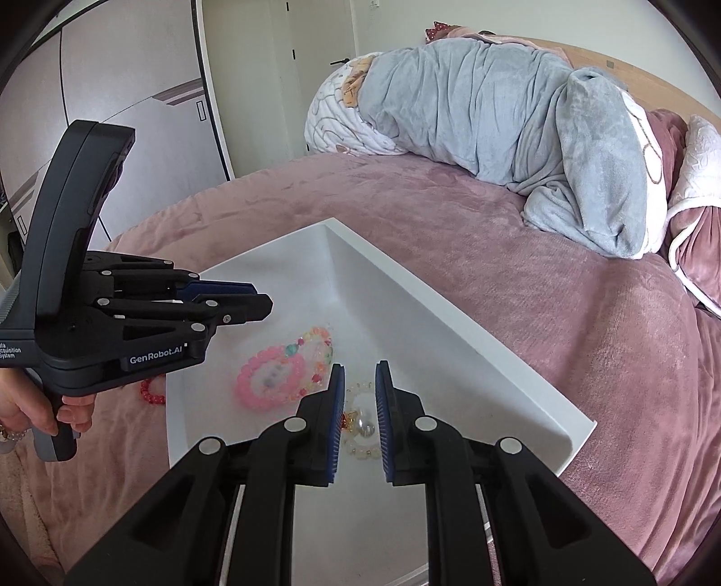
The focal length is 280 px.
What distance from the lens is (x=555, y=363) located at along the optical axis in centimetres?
21.0

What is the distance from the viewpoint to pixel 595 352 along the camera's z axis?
0.196 meters

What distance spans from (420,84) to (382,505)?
823 millimetres

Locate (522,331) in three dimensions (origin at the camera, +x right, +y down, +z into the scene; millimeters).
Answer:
(163, 32, 243)

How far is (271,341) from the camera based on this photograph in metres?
0.292

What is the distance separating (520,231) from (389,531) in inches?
18.48

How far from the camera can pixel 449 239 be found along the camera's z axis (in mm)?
408

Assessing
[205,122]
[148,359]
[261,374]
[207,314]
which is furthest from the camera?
[205,122]

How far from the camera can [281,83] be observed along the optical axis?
5.973 feet

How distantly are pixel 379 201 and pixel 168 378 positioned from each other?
49.7 centimetres

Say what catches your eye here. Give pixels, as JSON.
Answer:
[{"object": "red bracelet", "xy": [150, 396]}, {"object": "pink bracelet", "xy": [266, 377]}]

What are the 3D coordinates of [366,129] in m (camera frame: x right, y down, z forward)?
(0.017, -0.504, 0.707)

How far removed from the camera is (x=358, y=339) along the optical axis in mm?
283

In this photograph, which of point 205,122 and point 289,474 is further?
point 205,122

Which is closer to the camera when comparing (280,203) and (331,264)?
(331,264)

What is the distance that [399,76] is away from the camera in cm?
57.1

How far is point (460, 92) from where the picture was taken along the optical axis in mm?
505

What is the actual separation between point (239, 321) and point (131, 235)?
0.621 meters
